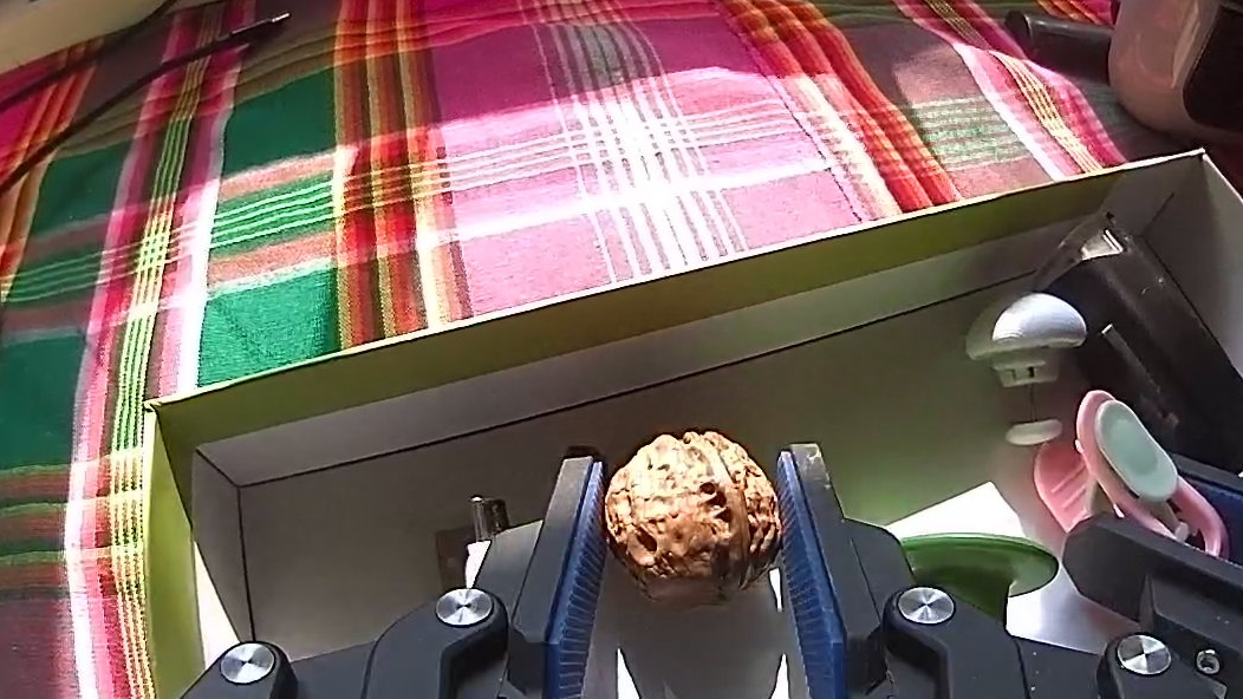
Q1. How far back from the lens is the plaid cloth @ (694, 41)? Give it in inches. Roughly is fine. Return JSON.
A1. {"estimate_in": 9}

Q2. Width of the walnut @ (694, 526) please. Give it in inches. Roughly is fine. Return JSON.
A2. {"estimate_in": 1}

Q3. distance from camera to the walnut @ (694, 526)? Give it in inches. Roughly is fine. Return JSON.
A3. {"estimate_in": 4}

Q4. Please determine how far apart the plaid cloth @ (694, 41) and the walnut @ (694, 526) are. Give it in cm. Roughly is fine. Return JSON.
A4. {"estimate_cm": 16}

